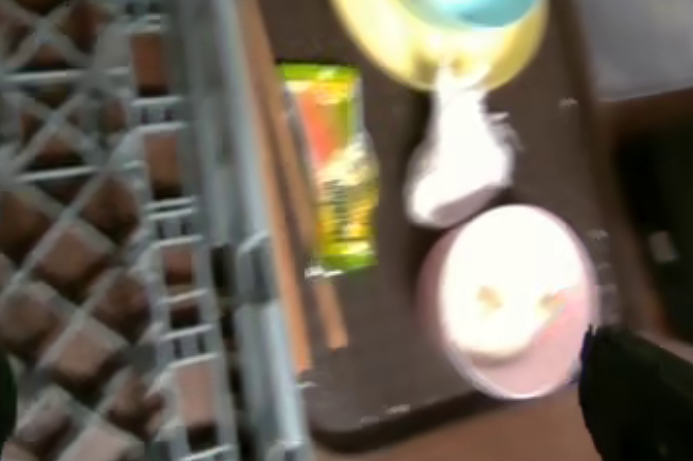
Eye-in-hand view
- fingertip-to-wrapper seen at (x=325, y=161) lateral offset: 2.3 cm right
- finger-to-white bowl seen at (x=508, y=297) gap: 38.6 cm
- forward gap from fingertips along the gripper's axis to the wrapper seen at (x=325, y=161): 29.7 cm
